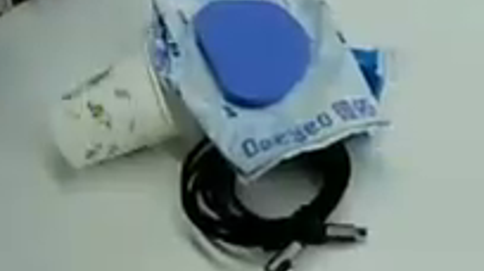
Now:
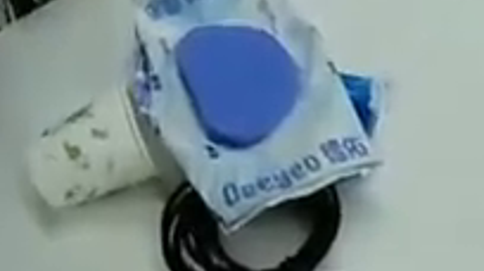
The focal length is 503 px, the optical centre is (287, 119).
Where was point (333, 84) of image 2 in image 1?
[342, 53]
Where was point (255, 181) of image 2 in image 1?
[271, 137]
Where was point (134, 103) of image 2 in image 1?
[154, 68]
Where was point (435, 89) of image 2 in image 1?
[435, 62]
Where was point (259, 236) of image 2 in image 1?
[274, 188]
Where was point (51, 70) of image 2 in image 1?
[64, 44]
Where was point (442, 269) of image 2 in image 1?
[445, 221]
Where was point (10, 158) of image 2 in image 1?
[26, 124]
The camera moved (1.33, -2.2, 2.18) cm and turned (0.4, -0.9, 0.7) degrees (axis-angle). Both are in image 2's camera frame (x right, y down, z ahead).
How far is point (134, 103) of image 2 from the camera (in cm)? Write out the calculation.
Same point in image 1: (154, 68)
Lens distortion: too large to triangulate
Estimated depth ~ 31.6 cm
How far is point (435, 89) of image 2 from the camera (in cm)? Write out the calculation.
Same point in image 1: (435, 62)
Lens distortion: too large to triangulate
Estimated depth ~ 38.2 cm
